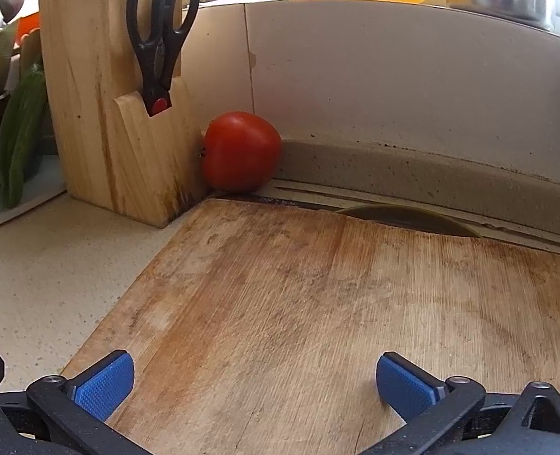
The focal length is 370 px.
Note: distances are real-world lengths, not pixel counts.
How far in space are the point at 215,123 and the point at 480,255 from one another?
0.246 meters

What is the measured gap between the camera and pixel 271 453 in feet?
0.414

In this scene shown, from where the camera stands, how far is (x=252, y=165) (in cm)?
33.2

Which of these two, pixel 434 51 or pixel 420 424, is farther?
pixel 434 51

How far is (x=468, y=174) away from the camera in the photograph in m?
0.323

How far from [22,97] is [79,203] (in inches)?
5.75

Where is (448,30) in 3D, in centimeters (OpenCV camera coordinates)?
(15.2, -18.2, 28.3)

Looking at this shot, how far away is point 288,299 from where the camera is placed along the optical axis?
0.661 ft

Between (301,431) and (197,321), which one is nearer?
(301,431)

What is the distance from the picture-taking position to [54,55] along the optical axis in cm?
28.5

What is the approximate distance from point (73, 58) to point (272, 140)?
19.9 cm

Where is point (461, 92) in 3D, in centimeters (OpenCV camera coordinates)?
(16.6, -12.8, 30.3)

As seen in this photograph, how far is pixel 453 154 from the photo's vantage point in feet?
1.082

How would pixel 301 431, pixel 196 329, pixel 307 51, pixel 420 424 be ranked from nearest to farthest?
pixel 420 424, pixel 301 431, pixel 196 329, pixel 307 51

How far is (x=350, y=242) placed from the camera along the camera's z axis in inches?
9.72

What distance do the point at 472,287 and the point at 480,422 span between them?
144mm

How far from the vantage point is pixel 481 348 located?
163mm

